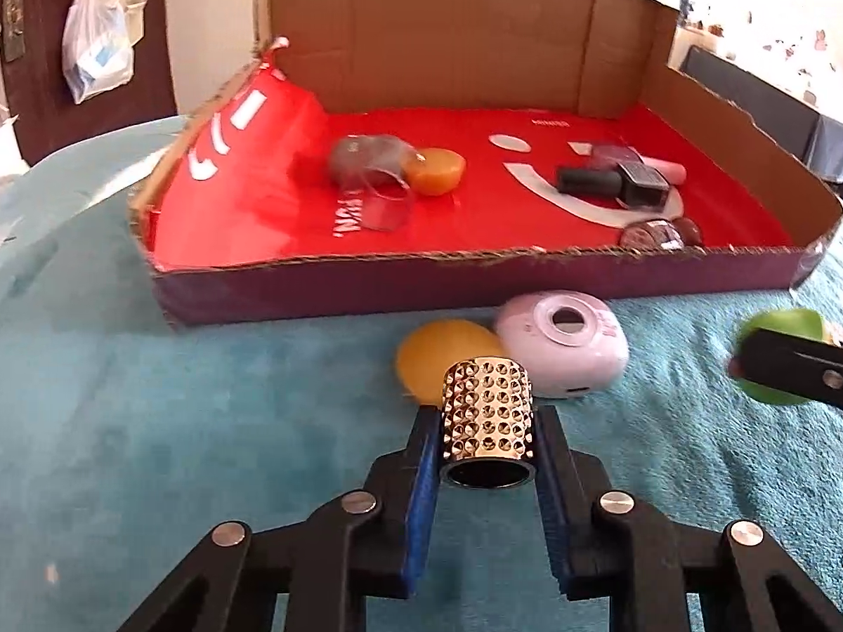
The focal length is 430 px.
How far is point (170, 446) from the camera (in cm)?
12.3
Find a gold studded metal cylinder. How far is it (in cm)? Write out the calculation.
Pixel: (487, 416)
Opposite edges: (441, 423), (533, 421)
Apparent size = √((533 − 441)² + (423 − 421)²) = 92 px
Actual size ≈ 2.4 cm
Distance from the camera = focal length × actual size ÷ apparent size = 430 × 2.4 ÷ 92 = 11.2 cm
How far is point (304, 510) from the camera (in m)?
0.119
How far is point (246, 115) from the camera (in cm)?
24.2
